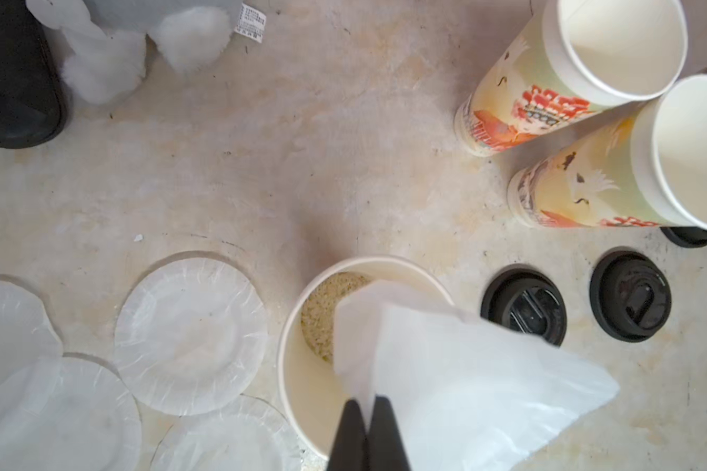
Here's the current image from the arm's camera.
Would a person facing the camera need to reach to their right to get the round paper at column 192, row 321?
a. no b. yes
b
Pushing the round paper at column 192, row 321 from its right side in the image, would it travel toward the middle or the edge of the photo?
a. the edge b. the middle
a
